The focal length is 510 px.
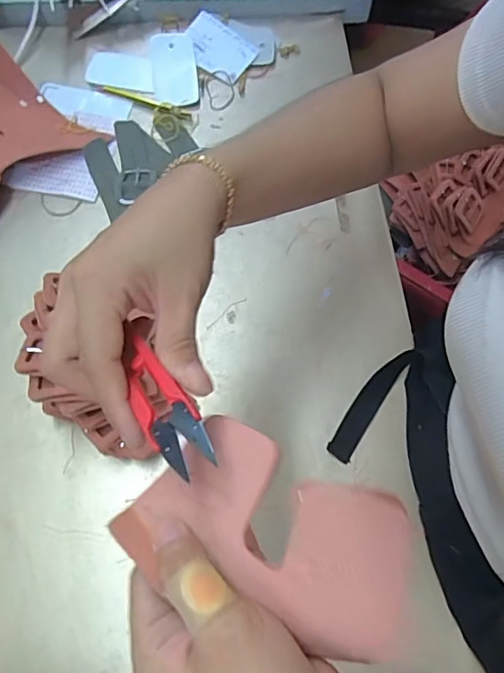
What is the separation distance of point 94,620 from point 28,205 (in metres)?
0.411

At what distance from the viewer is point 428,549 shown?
16.54 inches

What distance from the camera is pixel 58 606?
16.44 inches

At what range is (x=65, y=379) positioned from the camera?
0.791 feet

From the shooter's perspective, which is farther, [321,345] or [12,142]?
[12,142]

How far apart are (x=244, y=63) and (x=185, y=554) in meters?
0.590

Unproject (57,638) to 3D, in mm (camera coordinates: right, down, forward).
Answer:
(-154, 239, 408)

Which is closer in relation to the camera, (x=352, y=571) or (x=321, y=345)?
(x=352, y=571)

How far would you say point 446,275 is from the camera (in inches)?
28.21

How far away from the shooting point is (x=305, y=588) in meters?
0.213

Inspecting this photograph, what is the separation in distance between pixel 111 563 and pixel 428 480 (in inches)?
10.76

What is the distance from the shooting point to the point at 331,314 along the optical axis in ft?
1.684

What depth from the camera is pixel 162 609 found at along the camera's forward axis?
0.219 m

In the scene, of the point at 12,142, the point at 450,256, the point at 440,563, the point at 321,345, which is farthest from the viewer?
the point at 450,256

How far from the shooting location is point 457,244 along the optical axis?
69.7 centimetres

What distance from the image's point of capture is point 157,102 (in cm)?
60.4

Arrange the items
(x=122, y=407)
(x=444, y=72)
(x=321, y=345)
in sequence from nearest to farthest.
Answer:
(x=122, y=407), (x=444, y=72), (x=321, y=345)

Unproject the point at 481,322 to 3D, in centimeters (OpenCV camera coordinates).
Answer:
(12.3, -0.7, 27.3)

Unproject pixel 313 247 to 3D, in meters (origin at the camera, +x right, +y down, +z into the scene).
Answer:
(0.065, -0.094, 0.540)

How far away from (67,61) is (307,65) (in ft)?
0.959

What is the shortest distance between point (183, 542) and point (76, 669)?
10.55 inches

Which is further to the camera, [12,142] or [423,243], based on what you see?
[423,243]

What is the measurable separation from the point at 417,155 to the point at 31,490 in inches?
16.31
